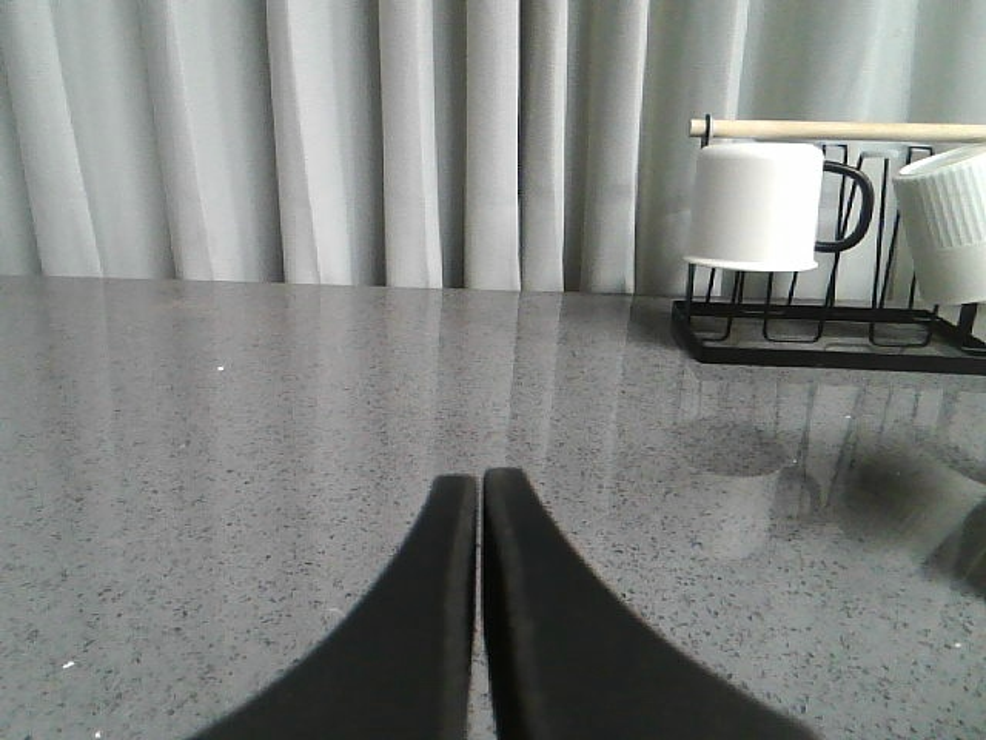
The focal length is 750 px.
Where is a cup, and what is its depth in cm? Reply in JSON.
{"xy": [758, 188], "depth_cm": 52.5}
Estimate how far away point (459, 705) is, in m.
0.07
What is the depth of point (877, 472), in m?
0.42
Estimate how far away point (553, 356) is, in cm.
58.7
